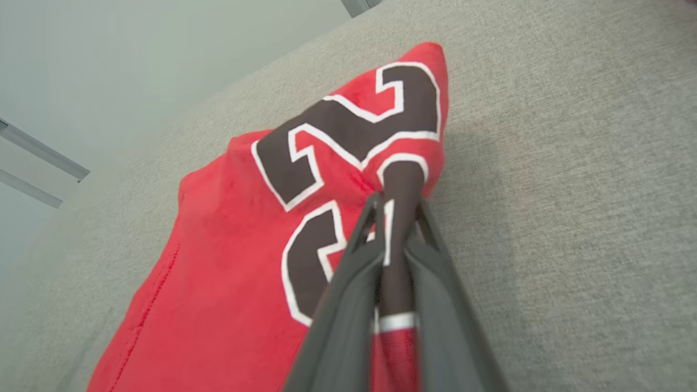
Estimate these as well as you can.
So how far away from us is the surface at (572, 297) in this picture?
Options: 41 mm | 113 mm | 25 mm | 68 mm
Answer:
113 mm
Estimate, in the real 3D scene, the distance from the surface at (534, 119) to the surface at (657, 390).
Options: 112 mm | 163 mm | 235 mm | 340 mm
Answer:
112 mm
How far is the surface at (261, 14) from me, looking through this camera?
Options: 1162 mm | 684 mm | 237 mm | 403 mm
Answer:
684 mm
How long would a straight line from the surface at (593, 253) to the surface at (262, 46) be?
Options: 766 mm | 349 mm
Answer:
766 mm
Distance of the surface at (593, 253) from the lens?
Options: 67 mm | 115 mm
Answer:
115 mm
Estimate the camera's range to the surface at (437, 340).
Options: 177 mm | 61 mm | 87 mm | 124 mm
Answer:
61 mm
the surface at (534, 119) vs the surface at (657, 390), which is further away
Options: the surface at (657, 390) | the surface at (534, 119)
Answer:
the surface at (534, 119)
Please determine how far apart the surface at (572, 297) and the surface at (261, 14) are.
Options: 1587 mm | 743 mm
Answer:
743 mm
